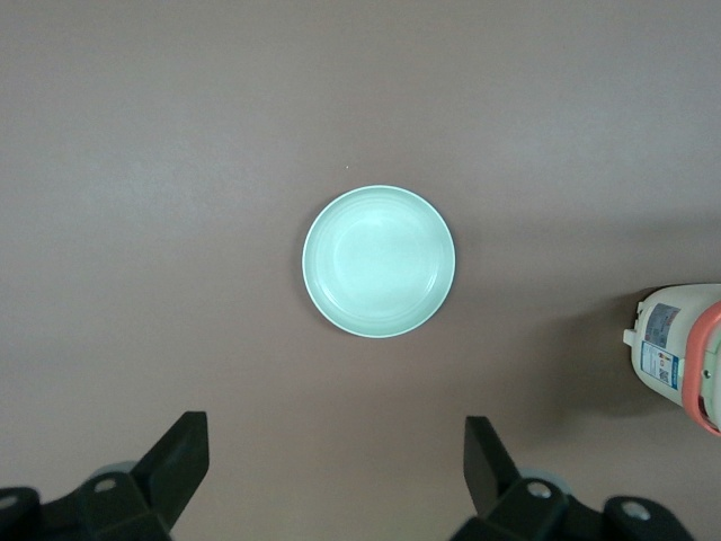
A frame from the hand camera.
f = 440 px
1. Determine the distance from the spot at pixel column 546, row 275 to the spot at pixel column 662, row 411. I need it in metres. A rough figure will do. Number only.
0.25
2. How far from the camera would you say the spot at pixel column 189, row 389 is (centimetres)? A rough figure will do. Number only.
57
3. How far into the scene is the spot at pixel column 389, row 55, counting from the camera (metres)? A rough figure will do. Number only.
0.51
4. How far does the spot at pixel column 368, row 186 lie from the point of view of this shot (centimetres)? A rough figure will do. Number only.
53
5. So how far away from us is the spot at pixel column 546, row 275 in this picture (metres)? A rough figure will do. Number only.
0.55
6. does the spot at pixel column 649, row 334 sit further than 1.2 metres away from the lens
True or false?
False
